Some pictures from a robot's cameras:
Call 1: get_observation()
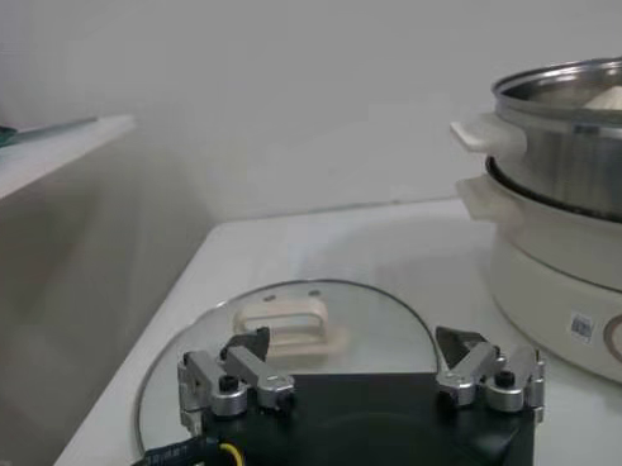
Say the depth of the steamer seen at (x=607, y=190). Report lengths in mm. 261 mm
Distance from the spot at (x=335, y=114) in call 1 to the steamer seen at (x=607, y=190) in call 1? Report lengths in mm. 451 mm
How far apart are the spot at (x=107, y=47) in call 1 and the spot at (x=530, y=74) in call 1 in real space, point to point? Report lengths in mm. 583 mm
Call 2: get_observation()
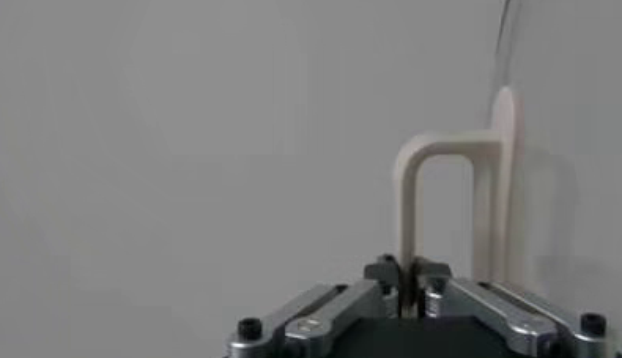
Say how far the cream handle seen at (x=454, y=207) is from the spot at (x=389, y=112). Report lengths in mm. 125 mm
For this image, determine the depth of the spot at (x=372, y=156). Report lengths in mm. 575 mm
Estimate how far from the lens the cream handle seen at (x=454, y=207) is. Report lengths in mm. 551 mm
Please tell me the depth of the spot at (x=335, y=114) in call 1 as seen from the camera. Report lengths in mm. 654 mm
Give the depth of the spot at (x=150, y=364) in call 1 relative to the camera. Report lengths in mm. 440 mm
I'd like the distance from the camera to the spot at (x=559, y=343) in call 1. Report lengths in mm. 336 mm
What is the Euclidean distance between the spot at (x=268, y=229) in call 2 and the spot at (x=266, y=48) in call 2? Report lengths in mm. 204 mm
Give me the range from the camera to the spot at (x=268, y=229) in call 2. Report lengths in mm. 607 mm
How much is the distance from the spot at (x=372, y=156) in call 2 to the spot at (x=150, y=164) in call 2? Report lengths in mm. 257 mm
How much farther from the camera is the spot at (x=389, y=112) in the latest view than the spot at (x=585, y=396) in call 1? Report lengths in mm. 246 mm
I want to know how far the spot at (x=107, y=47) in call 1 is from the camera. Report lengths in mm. 633 mm
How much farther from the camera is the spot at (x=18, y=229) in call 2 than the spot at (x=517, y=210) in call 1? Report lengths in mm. 346 mm
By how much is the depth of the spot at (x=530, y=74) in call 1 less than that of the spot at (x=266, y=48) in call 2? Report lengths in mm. 153 mm
